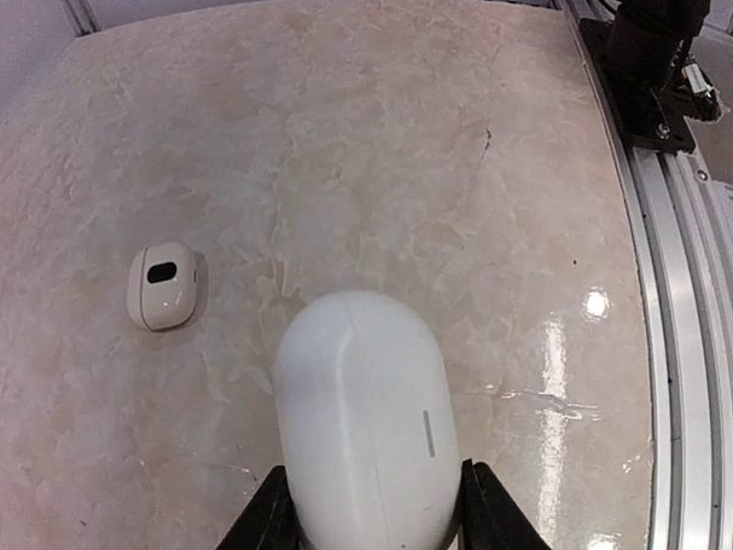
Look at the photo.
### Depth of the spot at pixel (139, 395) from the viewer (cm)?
21.3 centimeters, roughly.

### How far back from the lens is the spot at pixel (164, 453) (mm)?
196 millimeters, roughly.

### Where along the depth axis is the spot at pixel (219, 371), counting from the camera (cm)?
It's about 21.7 centimeters away.

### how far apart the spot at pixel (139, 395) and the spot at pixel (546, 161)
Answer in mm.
That's roughly 299 millimeters.

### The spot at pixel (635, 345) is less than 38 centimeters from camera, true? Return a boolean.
true

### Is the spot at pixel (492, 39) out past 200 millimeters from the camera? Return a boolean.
true

